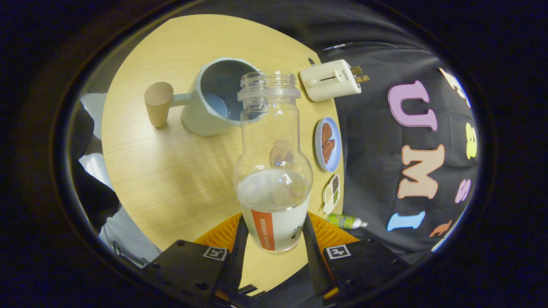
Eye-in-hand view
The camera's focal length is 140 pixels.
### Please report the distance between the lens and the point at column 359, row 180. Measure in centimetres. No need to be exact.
74 cm

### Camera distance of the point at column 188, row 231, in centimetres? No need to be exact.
17 cm

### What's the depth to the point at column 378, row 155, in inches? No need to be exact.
25 in

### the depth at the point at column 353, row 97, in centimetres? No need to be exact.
68 cm

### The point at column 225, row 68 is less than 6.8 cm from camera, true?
no

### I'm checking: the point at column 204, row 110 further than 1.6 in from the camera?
yes

